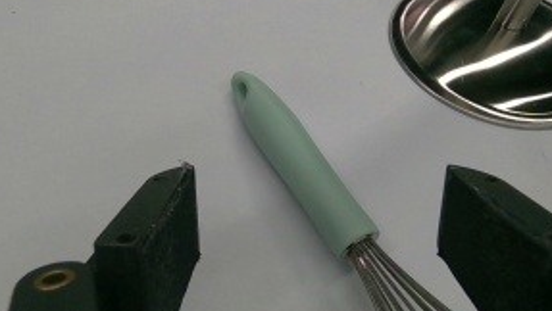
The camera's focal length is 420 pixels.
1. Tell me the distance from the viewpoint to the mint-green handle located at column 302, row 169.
0.200 meters
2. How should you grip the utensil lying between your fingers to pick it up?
I should close my fingers across the sides of its handle rather than squeezing the thin wires, which could bend.
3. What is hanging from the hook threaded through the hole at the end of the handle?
There is no hook through the hole; the handle is just lying on the surface.
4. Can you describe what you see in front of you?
A whisk with a pale green handle and metal wires lies diagonally on a plain, light surface between my two dark gripper fingers. In the upper right corner is part of a shiny, round metal object, cut off by the edge of the view.
